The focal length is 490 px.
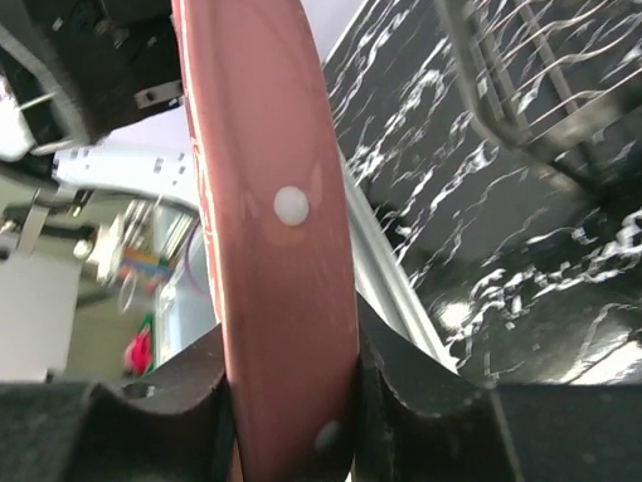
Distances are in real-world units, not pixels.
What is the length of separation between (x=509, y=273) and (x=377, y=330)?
12.80 inches

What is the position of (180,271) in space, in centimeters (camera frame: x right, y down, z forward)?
(-29.8, 6.4, 104.2)

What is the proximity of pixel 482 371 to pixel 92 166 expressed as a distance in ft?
1.942

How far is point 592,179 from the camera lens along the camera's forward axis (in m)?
0.366

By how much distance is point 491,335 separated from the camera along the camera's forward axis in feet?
1.314

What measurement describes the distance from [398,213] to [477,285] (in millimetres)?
137

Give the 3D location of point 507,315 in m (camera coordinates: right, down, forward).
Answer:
(0.148, 0.059, 0.394)

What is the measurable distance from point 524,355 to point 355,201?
0.939 ft

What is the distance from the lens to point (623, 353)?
32.0 centimetres

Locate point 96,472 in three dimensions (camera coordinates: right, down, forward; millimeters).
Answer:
(-22, 22, 47)

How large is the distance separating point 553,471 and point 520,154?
0.301 metres

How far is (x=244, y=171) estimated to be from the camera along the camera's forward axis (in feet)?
0.285

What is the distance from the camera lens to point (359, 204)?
1.953ft

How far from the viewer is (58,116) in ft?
0.778

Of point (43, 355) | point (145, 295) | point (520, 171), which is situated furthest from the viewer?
point (43, 355)

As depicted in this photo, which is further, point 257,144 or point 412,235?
point 412,235

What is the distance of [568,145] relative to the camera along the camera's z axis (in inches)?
13.01

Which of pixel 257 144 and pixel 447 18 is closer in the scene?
pixel 257 144

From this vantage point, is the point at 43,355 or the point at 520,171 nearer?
the point at 520,171

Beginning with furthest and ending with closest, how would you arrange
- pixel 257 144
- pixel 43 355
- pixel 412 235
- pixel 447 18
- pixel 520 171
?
1. pixel 43 355
2. pixel 412 235
3. pixel 520 171
4. pixel 447 18
5. pixel 257 144

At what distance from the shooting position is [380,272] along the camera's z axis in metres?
0.530

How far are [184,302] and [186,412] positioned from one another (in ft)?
3.126

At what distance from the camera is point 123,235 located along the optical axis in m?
1.483
